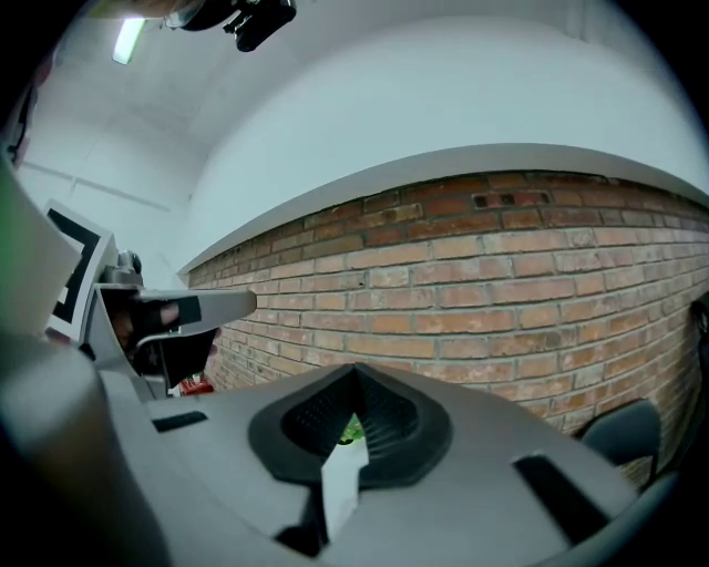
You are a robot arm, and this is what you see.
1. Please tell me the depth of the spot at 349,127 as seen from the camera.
around 13.9 inches
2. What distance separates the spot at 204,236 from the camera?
around 28.4 inches
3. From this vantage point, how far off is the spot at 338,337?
around 18.1 inches
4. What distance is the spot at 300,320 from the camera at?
around 21.0 inches
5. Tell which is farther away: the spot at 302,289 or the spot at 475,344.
the spot at 302,289
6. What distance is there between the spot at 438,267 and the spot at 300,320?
around 17.3 inches
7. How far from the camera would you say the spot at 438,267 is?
around 14.5 inches
